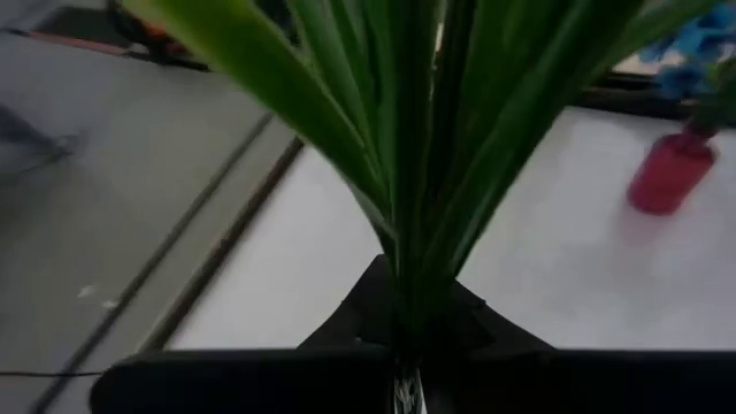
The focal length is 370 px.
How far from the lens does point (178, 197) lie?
1.96 meters

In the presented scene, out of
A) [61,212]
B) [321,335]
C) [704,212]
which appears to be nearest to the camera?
[321,335]

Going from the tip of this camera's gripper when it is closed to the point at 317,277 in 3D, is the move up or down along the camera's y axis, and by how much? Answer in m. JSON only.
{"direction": "down", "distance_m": 0.077}

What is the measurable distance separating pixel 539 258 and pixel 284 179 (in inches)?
16.57

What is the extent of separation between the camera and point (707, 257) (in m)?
0.44

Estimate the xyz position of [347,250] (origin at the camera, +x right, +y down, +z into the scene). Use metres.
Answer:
(-0.033, 0.058, 0.546)

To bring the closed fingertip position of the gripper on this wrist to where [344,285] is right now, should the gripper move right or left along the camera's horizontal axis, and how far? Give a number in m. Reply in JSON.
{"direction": "left", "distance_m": 0.046}

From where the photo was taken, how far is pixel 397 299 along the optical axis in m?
0.08

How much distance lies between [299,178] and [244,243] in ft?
0.47

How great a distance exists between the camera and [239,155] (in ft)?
6.71

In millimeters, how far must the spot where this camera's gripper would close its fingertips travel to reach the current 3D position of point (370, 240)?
439

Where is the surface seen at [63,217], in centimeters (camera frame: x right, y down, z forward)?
(-170.6, 4.1, 204.7)

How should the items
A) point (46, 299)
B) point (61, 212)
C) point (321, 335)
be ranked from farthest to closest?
point (61, 212), point (46, 299), point (321, 335)

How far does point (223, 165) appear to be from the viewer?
2028mm

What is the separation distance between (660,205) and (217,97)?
247.8cm

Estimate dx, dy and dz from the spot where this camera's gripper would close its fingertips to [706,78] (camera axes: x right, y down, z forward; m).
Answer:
(0.225, -0.111, 0.149)

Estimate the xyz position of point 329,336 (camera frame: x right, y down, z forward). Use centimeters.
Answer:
(-0.7, 2.1, 6.2)

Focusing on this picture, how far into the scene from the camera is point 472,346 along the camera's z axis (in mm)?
59

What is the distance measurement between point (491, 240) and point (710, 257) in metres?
0.25

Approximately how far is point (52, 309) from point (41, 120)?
175.1cm

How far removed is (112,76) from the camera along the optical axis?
2824mm

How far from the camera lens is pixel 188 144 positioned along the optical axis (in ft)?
7.19

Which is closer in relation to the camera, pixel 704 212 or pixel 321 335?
pixel 321 335

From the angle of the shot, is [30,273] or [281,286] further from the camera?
[30,273]

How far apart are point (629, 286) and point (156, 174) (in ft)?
7.45

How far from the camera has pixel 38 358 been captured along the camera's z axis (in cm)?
156.4

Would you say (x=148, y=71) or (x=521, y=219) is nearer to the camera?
(x=521, y=219)
